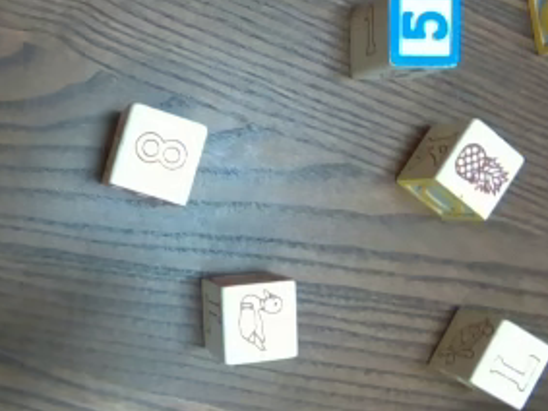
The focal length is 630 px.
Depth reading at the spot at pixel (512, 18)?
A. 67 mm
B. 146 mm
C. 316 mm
C

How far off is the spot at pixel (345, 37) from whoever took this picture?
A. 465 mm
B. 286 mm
B

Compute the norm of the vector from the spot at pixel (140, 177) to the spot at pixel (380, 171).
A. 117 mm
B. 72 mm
A

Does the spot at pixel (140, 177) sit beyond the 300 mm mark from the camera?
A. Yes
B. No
B

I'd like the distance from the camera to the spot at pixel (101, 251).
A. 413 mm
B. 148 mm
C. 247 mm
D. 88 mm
C

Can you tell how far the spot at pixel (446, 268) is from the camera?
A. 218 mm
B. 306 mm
B

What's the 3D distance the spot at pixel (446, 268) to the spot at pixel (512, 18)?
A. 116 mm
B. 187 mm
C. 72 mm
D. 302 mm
A

